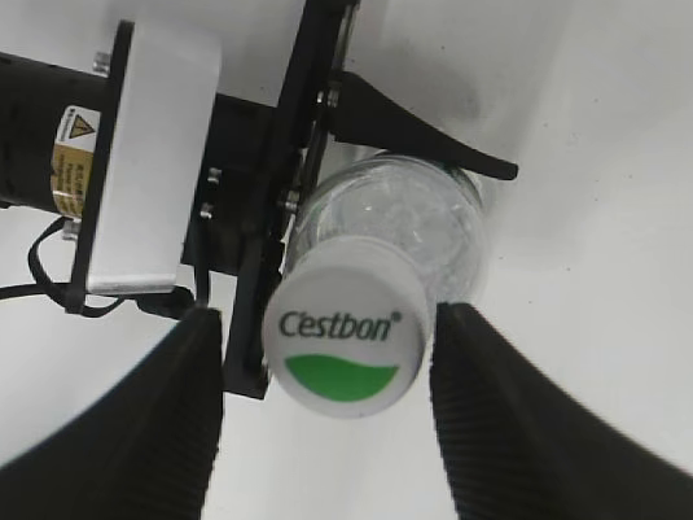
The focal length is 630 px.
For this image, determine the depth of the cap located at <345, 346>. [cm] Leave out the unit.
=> 11.7
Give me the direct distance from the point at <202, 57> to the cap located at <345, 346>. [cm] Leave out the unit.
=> 7.9
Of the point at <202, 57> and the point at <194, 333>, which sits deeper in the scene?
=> point at <202, 57>
